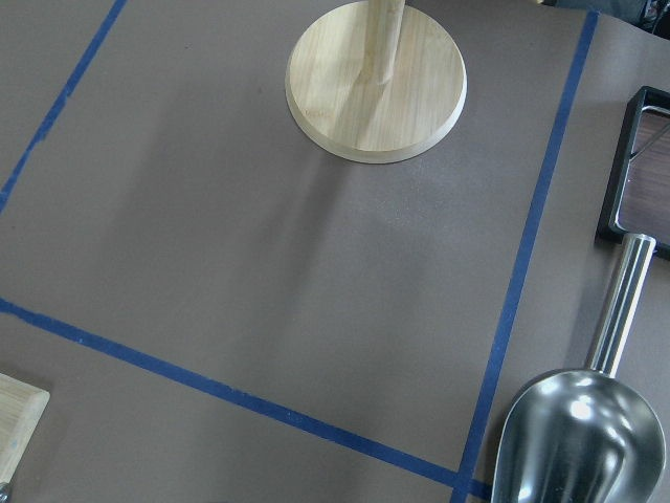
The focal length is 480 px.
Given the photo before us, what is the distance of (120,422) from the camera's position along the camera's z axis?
33.7cm

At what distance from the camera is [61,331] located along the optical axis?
354mm

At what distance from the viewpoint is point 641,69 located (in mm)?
410

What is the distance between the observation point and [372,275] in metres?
0.36

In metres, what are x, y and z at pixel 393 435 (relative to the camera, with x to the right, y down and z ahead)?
(0.039, 0.128, 0.333)

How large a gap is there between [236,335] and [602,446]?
25.2cm

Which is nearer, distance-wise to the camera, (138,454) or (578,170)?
(138,454)

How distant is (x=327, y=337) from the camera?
13.84 inches

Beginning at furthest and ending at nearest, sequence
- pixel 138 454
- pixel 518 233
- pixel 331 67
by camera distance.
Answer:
pixel 331 67, pixel 518 233, pixel 138 454

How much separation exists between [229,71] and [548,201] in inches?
11.14

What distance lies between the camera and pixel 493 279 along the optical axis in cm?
36.2

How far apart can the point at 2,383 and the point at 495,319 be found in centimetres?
35.0

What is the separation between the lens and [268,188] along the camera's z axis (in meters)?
0.38

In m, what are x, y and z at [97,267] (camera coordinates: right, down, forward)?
(-0.181, 0.014, 0.367)

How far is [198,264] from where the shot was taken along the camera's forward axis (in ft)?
1.21

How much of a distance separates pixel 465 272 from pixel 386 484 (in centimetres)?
15.8

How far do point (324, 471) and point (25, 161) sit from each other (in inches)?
13.21

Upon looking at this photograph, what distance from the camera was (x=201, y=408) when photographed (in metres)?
0.34

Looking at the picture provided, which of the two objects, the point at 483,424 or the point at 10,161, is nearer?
the point at 483,424

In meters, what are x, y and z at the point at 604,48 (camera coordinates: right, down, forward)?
(0.231, -0.173, 0.416)

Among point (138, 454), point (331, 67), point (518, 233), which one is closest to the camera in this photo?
point (138, 454)

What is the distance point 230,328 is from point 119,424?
9.9 cm

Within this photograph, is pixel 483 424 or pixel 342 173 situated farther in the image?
pixel 342 173
